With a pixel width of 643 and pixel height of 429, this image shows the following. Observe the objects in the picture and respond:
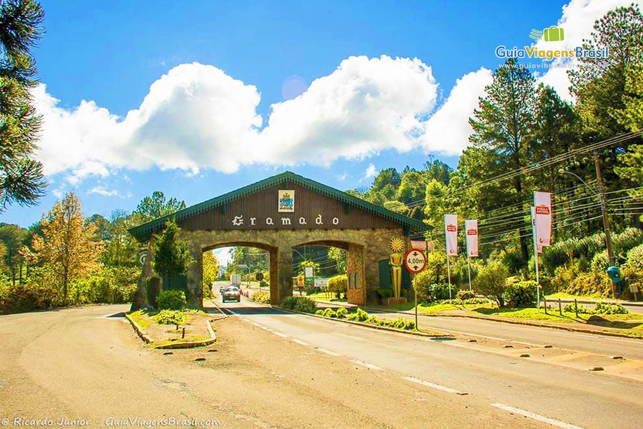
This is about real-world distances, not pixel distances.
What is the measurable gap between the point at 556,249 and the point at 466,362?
35.1 metres

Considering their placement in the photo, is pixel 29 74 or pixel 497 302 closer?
pixel 29 74

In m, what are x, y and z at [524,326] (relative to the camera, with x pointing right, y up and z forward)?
(7.66, -4.24, 18.42)

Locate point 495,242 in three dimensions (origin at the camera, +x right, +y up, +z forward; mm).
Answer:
(21206, -3420, 59281)

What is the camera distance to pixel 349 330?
17.7 m

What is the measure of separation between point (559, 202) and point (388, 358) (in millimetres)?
45675

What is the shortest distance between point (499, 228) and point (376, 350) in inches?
1718

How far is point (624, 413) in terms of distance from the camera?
20.2ft

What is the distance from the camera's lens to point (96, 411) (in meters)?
6.40

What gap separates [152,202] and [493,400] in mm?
77414

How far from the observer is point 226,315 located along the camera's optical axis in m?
26.3

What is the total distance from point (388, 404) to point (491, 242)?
52.1 metres

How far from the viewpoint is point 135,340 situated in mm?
14766

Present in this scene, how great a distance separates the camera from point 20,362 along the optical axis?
10570 mm

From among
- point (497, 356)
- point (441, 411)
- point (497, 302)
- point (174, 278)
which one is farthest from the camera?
point (174, 278)

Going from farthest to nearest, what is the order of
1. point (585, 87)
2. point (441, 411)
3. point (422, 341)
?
point (585, 87) → point (422, 341) → point (441, 411)

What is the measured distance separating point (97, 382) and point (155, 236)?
2102cm

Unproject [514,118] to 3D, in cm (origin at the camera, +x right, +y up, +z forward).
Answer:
(1978, 985, 4994)

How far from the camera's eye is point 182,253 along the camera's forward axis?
26188 millimetres

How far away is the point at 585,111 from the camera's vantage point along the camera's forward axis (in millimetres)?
44688

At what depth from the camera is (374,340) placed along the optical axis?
47.2ft

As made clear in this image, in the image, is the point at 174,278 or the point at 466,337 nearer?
the point at 466,337

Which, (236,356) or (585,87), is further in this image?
(585,87)
